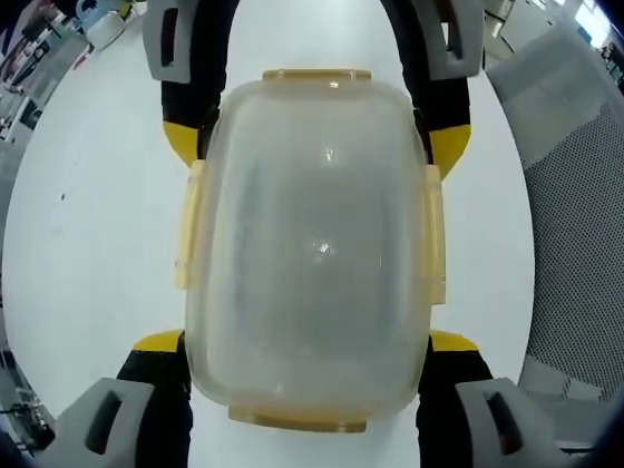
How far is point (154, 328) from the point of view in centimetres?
16.2

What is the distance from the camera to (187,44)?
0.06 m

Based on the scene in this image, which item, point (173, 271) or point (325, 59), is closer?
point (173, 271)

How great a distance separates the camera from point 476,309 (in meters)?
0.15

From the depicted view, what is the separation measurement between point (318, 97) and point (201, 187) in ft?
0.27

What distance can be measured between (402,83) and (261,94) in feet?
0.51

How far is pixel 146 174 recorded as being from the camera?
0.624 feet

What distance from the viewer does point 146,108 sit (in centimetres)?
21.1

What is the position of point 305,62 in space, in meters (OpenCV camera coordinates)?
(-0.007, -0.178, 0.200)

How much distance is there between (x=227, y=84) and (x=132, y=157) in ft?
0.44

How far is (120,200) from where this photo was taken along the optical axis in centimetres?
18.9

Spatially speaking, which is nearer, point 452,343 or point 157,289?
point 452,343

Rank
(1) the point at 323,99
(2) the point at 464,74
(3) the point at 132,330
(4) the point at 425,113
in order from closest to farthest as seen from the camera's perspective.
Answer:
(2) the point at 464,74 → (4) the point at 425,113 → (1) the point at 323,99 → (3) the point at 132,330

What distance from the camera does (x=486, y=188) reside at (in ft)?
0.54

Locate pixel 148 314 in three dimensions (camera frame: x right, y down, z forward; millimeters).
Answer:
(-145, 73, 165)

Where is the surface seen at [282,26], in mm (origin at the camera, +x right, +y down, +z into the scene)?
(-41, -273, 220)

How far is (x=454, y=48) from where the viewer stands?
51 mm

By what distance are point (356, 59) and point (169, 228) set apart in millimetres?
248

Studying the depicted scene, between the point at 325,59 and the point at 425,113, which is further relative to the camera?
the point at 325,59

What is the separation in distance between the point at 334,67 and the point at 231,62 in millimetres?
123

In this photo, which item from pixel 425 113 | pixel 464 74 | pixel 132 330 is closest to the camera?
pixel 464 74

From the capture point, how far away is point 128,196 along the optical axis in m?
0.19

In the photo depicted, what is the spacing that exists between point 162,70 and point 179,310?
0.17m
